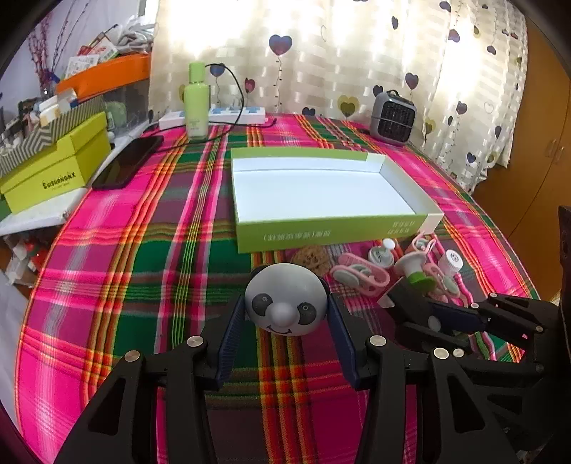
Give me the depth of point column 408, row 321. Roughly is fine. 12 centimeters
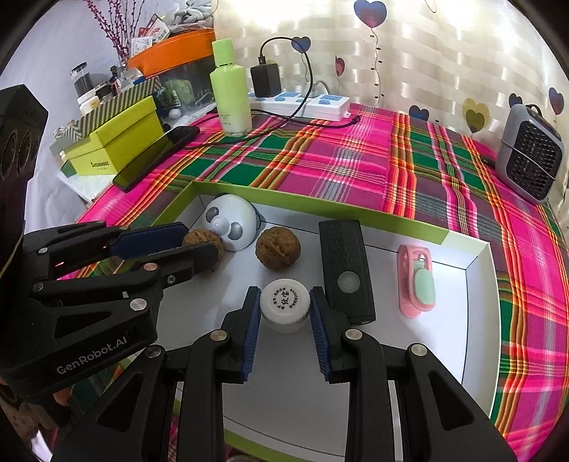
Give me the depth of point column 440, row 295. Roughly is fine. 12 centimeters
